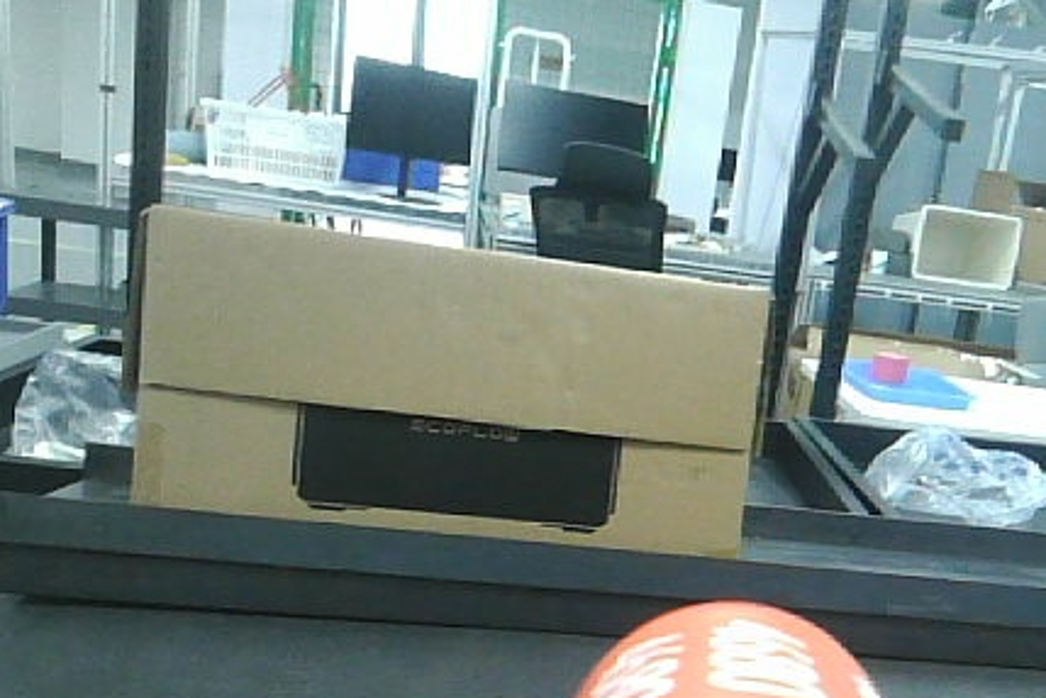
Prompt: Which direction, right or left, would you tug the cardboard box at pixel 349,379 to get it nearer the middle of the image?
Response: right

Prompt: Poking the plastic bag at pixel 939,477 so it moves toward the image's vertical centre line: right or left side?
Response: right

